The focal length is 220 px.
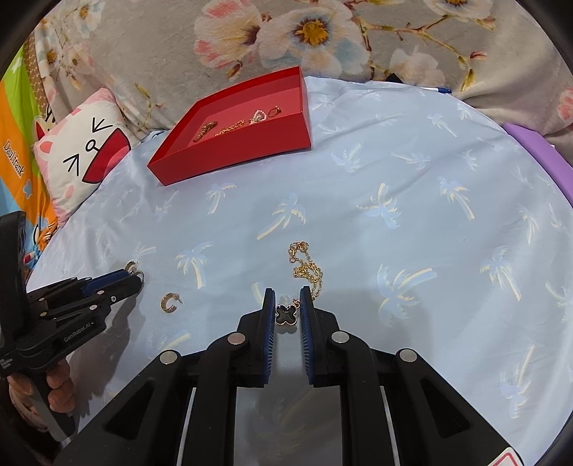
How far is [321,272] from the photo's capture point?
0.156 meters

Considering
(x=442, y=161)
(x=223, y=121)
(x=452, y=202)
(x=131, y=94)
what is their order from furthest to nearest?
(x=131, y=94), (x=223, y=121), (x=442, y=161), (x=452, y=202)

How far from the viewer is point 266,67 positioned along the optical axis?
379 mm

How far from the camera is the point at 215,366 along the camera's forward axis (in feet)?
0.200

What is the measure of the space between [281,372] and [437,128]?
350 millimetres

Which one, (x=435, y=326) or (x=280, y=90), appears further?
(x=280, y=90)

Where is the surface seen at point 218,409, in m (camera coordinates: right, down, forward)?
(-0.019, 0.045, 0.045)

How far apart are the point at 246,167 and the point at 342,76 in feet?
1.065

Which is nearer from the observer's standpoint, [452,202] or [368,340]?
[368,340]

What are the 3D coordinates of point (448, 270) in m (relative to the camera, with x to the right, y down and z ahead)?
(0.117, 0.022, 0.130)

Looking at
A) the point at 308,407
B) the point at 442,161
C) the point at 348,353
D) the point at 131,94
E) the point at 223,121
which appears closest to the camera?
the point at 348,353

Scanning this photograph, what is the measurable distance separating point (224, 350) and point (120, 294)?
0.503ft

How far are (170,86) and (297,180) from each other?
1.665 ft

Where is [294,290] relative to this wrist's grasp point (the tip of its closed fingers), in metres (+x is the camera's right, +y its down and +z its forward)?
(0.003, -0.002, 0.022)

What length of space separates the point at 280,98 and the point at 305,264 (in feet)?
1.178

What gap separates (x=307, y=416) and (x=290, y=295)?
0.082 m

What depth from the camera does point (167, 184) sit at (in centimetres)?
30.7

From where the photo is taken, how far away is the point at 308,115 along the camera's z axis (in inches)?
10.98

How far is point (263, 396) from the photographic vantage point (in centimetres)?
10.8

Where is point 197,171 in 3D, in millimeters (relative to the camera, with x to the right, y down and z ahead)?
(-130, -99, 286)

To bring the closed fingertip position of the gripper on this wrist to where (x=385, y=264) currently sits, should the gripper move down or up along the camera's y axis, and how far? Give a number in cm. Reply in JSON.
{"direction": "up", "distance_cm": 2.0}

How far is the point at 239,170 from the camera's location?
273mm

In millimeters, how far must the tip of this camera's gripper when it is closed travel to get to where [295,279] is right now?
29

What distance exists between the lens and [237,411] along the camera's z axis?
0.103 meters

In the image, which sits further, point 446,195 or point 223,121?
point 223,121

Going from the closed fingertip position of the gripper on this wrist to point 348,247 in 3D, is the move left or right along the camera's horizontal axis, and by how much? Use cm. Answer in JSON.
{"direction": "right", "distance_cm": 4.5}

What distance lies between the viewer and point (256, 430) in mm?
94
